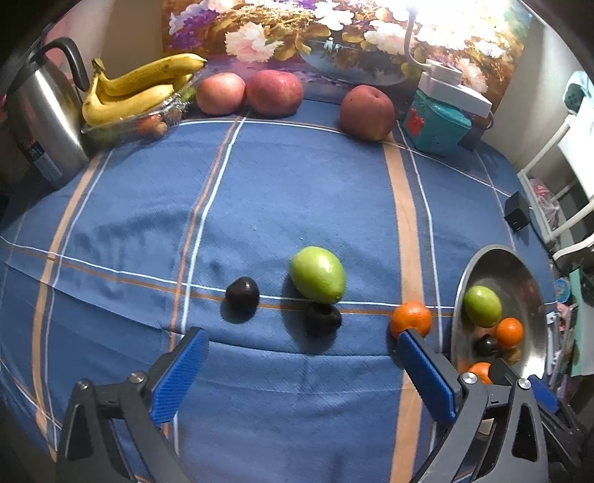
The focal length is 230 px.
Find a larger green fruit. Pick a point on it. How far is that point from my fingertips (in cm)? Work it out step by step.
Where the fingertips would meet: pixel (300, 320), depth ≈ 13.1 cm
Larger green fruit: pixel (316, 272), depth ≈ 15.6 cm
Forward = object depth − fingertip depth = 15.6 − 13.1 = 2.5 cm
Right of the fingertips ≈ 1.1 cm
Down from the fingertips ≈ -2.7 cm
Distance = √(forward² + right² + down²) = √(2.5² + 1.1² + (-2.7)²) = 3.8 cm
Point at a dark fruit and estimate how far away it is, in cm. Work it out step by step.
Position in the image: (322, 319)
Opposite edges: (305, 319), (341, 319)
Size in the image = 341 − 305 = 36 px
Real size ≈ 2.7 cm
Depth = focal length × real size / size in the image = 230 × 2.7 / 36 = 17.2 cm
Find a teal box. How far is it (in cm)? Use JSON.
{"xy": [434, 125], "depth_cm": 23.4}
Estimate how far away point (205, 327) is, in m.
0.167
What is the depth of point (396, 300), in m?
0.193
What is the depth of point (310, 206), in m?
0.217
